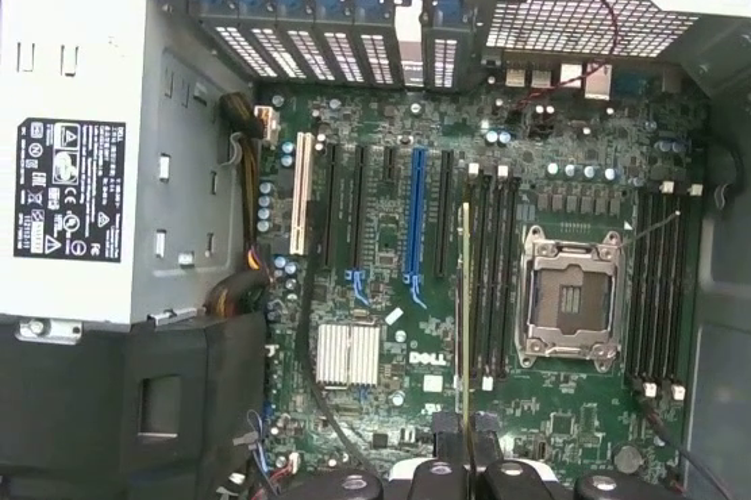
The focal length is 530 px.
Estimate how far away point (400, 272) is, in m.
0.387
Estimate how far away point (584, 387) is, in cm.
38.9
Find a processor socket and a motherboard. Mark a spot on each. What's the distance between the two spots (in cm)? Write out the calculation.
Processor socket: at (572, 293), depth ~ 38.4 cm
Motherboard: at (500, 233), depth ~ 38.4 cm
Gap across the image ~ 6.8 cm
Depth gap = 38.4 - 38.4 = 0.0 cm
Distance = sqrt(gap across the image**2 + depth gap**2) = sqrt(6.8**2 + 0.0**2) = 6.8 cm
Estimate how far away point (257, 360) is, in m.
0.350
